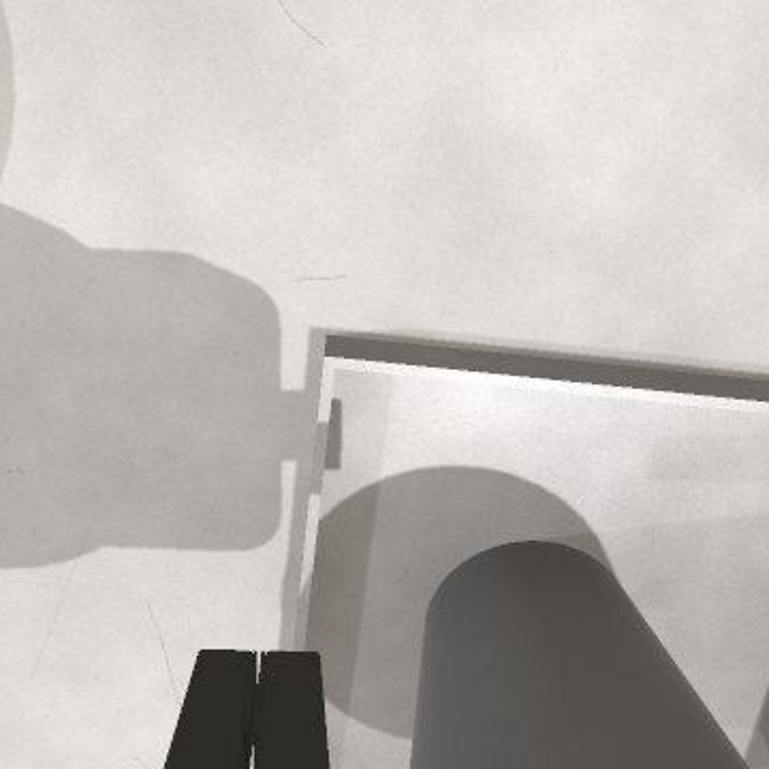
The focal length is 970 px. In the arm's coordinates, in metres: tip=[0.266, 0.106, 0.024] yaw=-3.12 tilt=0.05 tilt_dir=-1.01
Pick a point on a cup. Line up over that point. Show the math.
Cup: pixel (552, 673)
Spot straight below the gripper: (288, 476)
Offset right in the image ≈ 0.051 m
Offset up in the image ≈ -0.007 m
Image right, in the arm's axes = (cos(yaw), sin(yaw)) = (cos(-3.12), sin(-3.12)) = (-1.000, -0.022)
Image up, in the arm's axes = (-sin(yaw), cos(yaw)) = (0.022, -1.000)
Move = offset right * image right + offset up * image up = 0.051 * (-1.000, -0.022) + (-0.007) * (0.022, -1.000) = (-0.051, 0.006) m
Goal = tip + move = (0.266, 0.106) + (-0.051, 0.006) = (0.215, 0.112) m
Length of the move = sqrt((-0.051)^2 + 0.006^2) = 0.051 m
Lined up to begin with (within 0.02 m)? 0.051 >= 0.02, so no
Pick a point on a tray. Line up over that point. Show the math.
Tray: pixel (603, 485)
Spot straight below the gripper: (288, 476)
Offset right in the image ≈ 0.072 m
Offset up in the image ≈ 0.002 m
Image right, in the arm's axes = (cos(yaw), sin(yaw)) = (cos(-3.12), sin(-3.12)) = (-1.000, -0.022)
Image up, in the arm's axes = (-sin(yaw), cos(yaw)) = (0.022, -1.000)
Move = offset right * image right + offset up * image up = 0.072 * (-1.000, -0.022) + 0.002 * (0.022, -1.000) = (-0.072, -0.004) m
Goal = tip + move = (0.266, 0.106) + (-0.072, -0.004) = (0.194, 0.102) m
Length of the move = sqrt((-0.072)^2 + (-0.004)^2) = 0.072 m
Lined up to begin with (within 0.02 m)? 0.072 >= 0.02, so no
